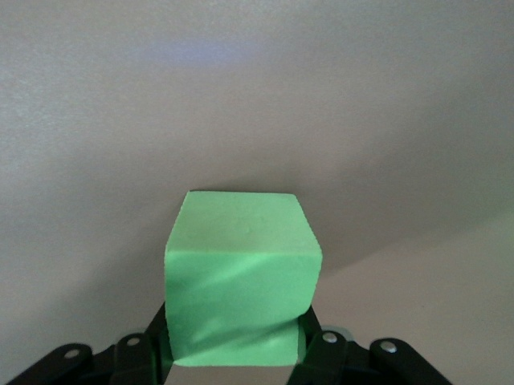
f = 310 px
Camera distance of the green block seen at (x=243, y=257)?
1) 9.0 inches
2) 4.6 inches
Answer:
2)
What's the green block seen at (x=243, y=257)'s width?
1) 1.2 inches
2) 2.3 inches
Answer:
2)
